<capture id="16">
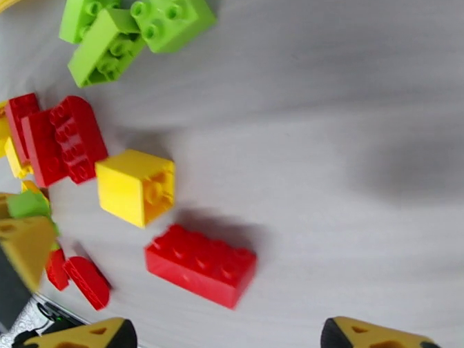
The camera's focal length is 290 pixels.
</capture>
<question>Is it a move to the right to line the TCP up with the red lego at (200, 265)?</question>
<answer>No.</answer>
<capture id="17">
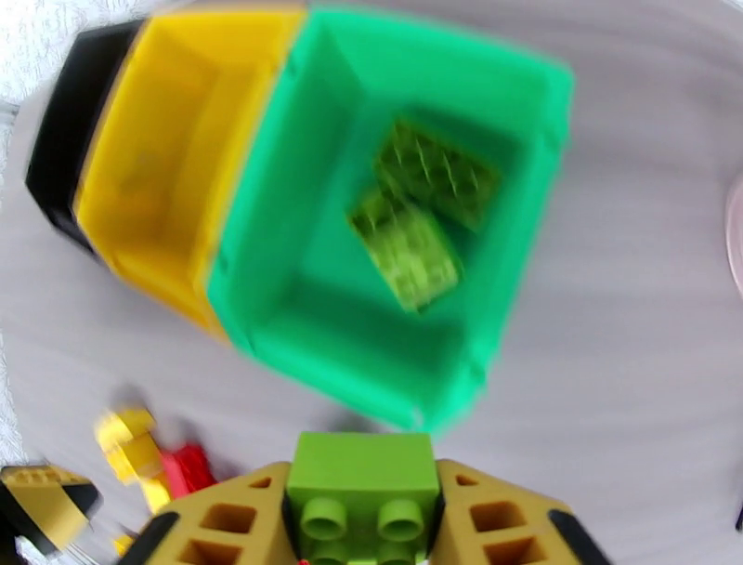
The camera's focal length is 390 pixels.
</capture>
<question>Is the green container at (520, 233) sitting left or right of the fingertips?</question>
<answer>Right.</answer>
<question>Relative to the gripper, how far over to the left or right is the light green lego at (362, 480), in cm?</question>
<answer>Left by 0.3 cm.</answer>
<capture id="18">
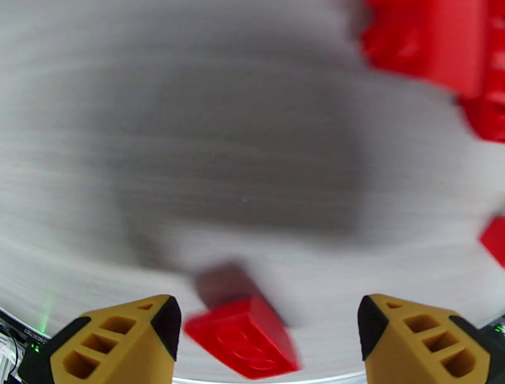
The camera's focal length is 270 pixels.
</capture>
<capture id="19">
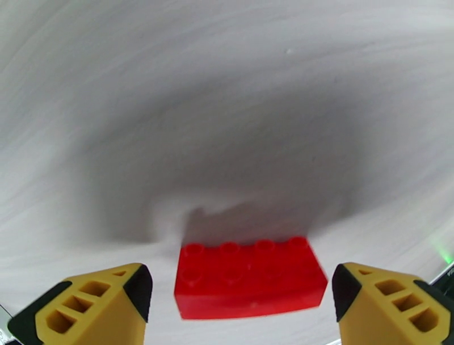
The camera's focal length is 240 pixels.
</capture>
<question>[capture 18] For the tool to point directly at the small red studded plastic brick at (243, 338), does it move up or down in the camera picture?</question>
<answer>Down.</answer>
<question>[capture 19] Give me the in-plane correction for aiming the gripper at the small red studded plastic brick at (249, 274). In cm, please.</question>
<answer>Right by 0.4 cm, up by 0.6 cm.</answer>
